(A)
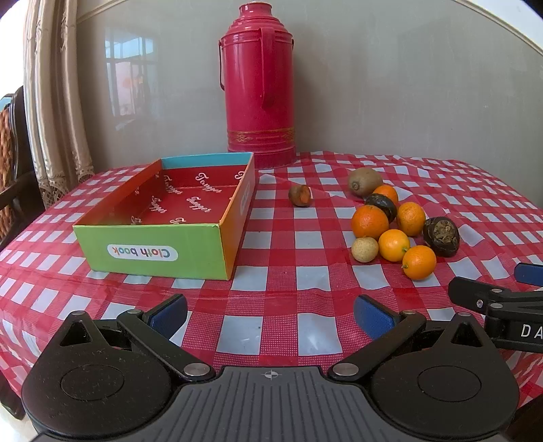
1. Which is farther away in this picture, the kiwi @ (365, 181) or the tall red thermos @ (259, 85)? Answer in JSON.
{"answer": "tall red thermos"}
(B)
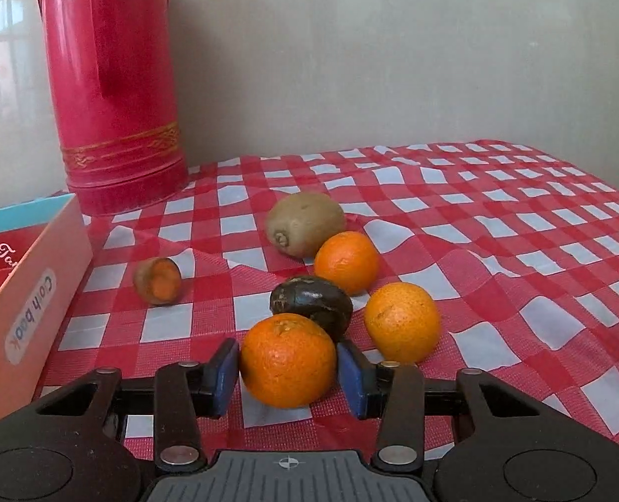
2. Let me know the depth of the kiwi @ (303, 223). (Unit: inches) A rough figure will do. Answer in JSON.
{"answer_in": 10}
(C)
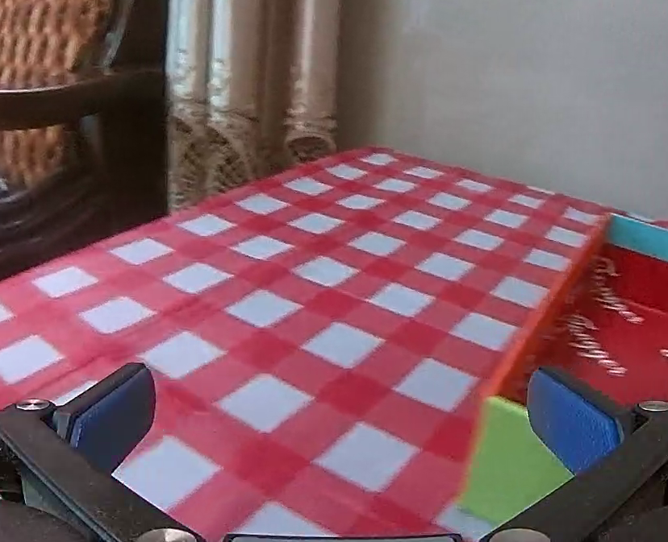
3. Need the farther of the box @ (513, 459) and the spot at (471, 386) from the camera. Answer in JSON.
{"answer": "spot at (471, 386)"}
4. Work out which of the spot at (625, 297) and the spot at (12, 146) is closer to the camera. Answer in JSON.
{"answer": "spot at (625, 297)"}
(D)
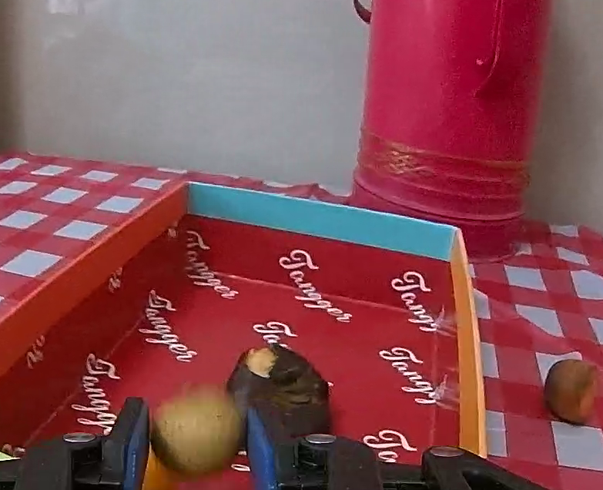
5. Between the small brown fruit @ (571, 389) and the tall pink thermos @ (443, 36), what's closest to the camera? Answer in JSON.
{"answer": "small brown fruit"}
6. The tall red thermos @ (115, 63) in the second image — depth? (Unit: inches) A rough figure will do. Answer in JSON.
{"answer_in": 11}
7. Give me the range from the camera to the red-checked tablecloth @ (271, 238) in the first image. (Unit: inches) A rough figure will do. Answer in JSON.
{"answer_in": 11}
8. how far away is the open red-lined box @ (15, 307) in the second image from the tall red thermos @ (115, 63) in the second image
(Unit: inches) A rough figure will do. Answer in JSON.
{"answer_in": 10}
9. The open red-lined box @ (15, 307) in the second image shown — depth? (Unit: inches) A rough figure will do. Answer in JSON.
{"answer_in": 6}
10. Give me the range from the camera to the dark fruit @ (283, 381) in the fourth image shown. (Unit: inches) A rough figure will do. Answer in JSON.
{"answer_in": 9}
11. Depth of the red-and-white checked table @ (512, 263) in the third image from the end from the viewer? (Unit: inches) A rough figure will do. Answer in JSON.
{"answer_in": 10}
